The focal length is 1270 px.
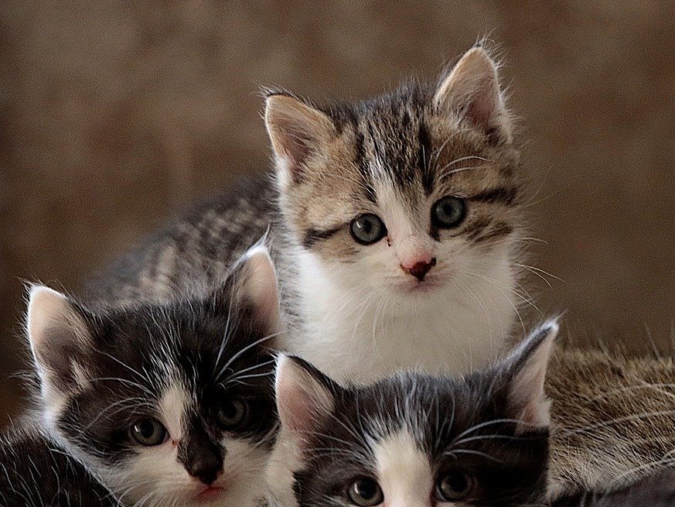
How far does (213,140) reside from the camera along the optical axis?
568cm

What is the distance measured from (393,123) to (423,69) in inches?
97.4

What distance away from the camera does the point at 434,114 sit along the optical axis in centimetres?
324

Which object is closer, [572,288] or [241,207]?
[241,207]

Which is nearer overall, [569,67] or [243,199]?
[243,199]

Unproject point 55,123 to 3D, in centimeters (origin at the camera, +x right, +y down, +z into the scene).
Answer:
(-121, -55, 570)

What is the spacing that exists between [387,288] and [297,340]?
0.31 metres

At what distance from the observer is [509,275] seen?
326 cm

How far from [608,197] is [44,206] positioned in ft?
8.22

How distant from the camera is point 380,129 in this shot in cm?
321

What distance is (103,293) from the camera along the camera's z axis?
3.71 m

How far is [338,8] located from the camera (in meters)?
5.63

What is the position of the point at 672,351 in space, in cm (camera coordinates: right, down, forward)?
(92, 27, 341)

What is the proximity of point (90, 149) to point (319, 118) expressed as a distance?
2.66 metres

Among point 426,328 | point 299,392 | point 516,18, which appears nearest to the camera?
point 299,392

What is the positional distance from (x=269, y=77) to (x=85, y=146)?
0.85m

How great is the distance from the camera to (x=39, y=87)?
570 cm

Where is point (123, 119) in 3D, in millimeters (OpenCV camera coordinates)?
(-921, -576, 5705)

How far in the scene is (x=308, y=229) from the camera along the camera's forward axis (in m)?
3.25

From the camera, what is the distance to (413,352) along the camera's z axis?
10.1 ft

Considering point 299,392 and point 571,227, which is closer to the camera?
point 299,392

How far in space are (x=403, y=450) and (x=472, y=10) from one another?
12.0ft

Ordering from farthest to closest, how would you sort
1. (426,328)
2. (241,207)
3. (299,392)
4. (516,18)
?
1. (516,18)
2. (241,207)
3. (426,328)
4. (299,392)
